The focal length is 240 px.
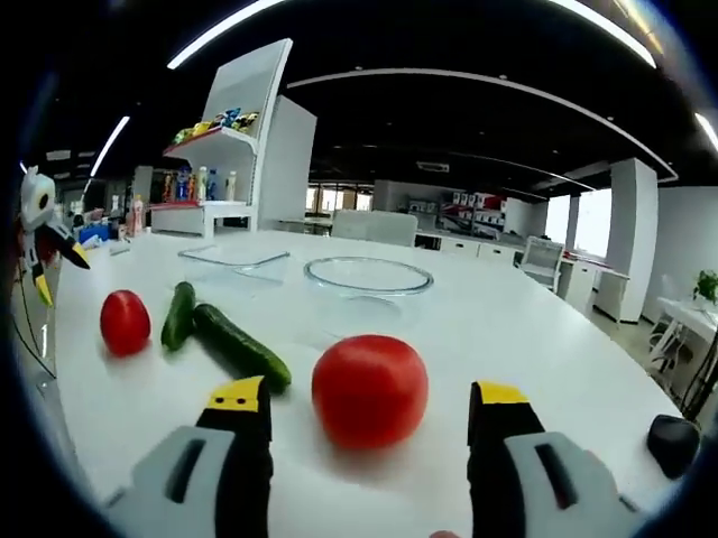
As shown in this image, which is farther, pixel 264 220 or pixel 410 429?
pixel 264 220

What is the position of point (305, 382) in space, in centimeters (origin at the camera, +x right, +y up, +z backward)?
(-5.5, -9.4, -17.3)

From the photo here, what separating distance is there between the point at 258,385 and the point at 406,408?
7.2 cm

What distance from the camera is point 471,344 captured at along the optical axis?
25.6cm

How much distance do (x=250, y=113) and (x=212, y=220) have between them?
693 millimetres

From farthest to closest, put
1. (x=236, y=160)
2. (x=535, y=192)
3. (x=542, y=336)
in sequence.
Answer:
(x=535, y=192), (x=236, y=160), (x=542, y=336)

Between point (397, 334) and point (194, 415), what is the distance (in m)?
0.231

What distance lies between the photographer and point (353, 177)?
5.654 metres

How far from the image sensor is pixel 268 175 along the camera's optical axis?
8.409 ft

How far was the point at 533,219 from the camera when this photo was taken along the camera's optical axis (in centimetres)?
540.6

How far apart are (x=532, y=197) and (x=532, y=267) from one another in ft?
16.656

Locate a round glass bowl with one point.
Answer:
(368,274)

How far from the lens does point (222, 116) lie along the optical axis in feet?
2.712

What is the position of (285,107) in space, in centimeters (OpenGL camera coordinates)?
(-117.1, 218.6, -247.1)

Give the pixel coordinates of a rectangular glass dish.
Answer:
(233, 257)

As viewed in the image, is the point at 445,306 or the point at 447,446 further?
the point at 445,306

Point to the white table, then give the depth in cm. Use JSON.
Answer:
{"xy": [527, 336], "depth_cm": 27.6}

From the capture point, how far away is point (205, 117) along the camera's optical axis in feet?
3.675

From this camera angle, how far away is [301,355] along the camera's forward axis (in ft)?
0.687

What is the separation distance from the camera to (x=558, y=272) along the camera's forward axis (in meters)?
1.885
